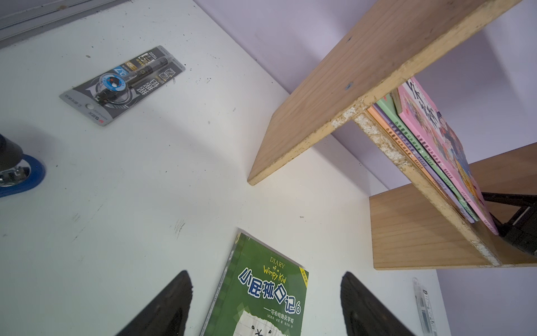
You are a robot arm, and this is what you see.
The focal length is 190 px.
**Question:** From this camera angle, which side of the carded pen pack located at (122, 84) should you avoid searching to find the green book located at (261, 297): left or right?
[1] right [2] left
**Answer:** [2]

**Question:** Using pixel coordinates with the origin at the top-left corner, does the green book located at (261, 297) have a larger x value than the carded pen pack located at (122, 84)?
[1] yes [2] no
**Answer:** [1]

